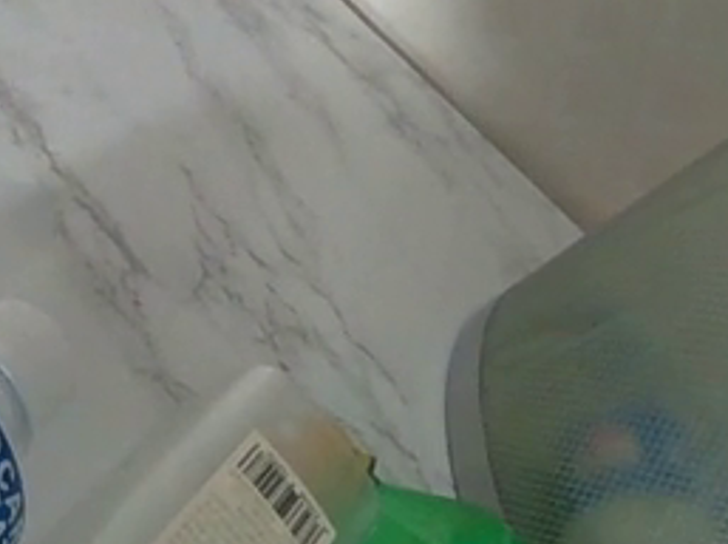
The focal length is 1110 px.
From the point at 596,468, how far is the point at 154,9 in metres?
0.23

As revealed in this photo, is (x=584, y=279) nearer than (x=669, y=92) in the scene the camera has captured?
Yes

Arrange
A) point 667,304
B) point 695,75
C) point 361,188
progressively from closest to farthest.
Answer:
point 667,304, point 361,188, point 695,75

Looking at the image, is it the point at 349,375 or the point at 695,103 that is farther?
the point at 695,103

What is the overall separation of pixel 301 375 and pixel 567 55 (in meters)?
0.26

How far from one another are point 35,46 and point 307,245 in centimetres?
12.6

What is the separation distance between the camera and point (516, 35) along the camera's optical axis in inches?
21.91

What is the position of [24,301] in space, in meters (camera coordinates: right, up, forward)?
(-0.096, -0.008, 0.312)

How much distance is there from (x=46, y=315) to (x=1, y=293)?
0.03 meters

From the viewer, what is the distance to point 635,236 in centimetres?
41.9

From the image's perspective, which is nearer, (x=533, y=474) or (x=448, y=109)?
(x=533, y=474)

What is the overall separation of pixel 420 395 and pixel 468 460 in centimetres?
3.1

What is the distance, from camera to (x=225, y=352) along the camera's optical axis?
0.36m

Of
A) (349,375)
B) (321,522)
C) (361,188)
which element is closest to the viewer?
(321,522)

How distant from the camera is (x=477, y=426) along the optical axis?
0.42m

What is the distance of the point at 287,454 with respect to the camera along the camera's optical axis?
27.4 cm

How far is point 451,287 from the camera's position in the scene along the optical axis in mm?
488

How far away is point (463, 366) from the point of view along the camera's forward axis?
0.45 m

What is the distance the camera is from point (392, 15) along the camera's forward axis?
0.56 meters

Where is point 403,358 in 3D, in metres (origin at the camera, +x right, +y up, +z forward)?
(0.015, -0.033, 0.435)

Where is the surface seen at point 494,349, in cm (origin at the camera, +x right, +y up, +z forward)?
(5.1, -3.0, 44.3)

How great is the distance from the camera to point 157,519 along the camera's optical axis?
0.24 metres

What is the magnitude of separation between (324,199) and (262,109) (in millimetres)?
44
